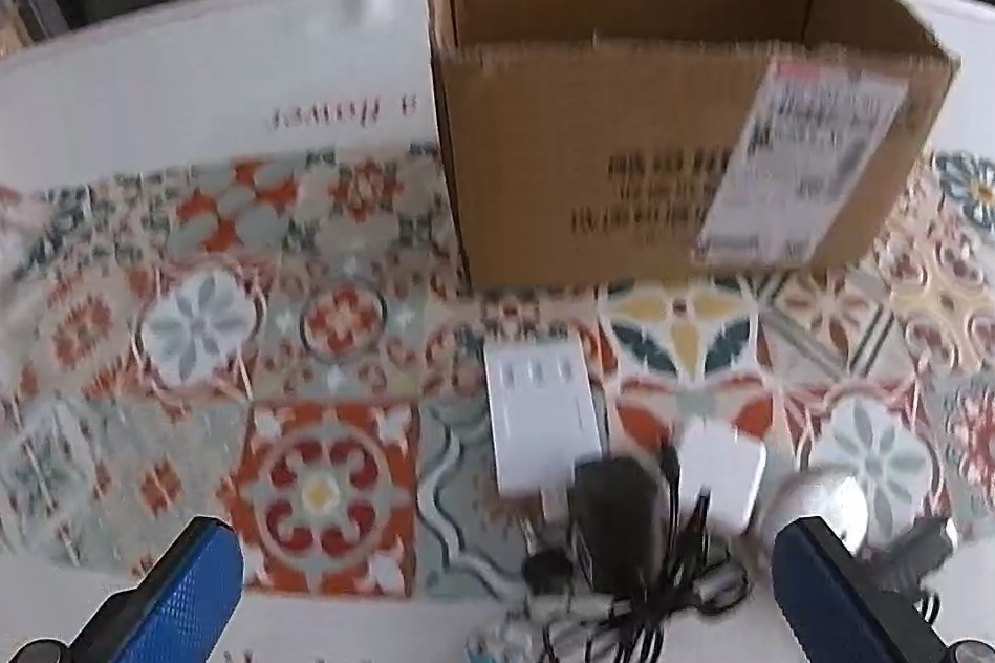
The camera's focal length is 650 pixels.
camera frame is x forward, y right, z up. where is the white power strip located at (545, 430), in inches?
Answer: (11.7, 0.7, -1.6)
